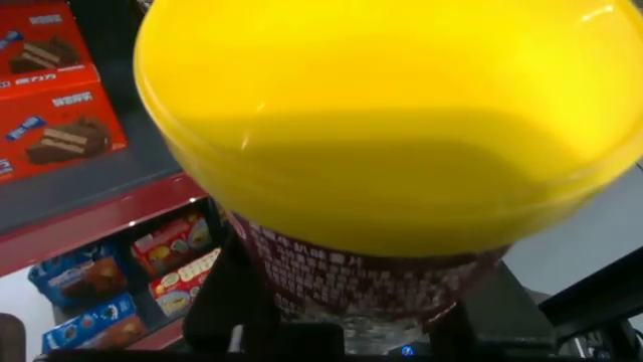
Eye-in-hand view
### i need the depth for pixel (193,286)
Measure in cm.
The depth is 49.7 cm.

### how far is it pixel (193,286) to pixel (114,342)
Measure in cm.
Just about 12.3 cm.

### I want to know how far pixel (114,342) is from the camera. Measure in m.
About 0.455 m from the camera.

